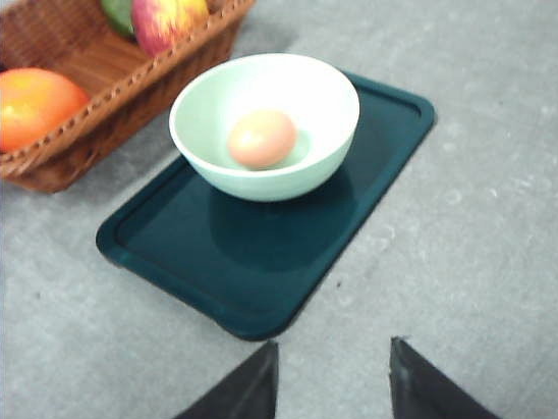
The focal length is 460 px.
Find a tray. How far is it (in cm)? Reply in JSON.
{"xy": [245, 260], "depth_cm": 32.4}
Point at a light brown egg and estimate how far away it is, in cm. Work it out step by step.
Position in the image: (261, 140)
Edges: (230, 154), (292, 123)
Size in the image = √((292 − 230)² + (154 − 123)²) = 69 px
Actual size ≈ 5.4 cm
Depth = focal length × actual size ÷ size in the image = 460 × 5.4 ÷ 69 = 36.0 cm
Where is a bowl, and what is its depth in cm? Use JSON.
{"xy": [299, 86], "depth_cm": 37.0}
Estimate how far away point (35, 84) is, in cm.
34.5
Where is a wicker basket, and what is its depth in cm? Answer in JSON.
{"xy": [64, 36], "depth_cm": 46.1}
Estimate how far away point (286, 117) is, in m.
0.36
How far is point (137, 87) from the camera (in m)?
0.36
